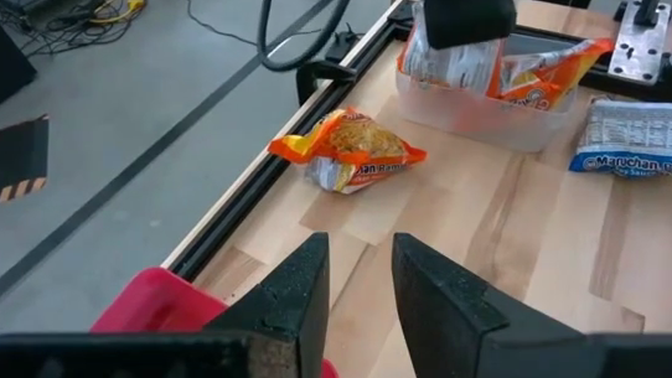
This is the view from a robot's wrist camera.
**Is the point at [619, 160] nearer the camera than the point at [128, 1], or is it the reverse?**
the point at [619, 160]

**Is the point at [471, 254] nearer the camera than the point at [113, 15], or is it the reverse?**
the point at [471, 254]

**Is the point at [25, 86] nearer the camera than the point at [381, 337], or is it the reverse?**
the point at [381, 337]

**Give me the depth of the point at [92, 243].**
about 1.47 metres

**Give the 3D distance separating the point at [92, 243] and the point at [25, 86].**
about 1.29 metres

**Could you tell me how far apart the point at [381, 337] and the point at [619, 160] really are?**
about 0.29 metres

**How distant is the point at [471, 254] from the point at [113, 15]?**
about 2.94 metres

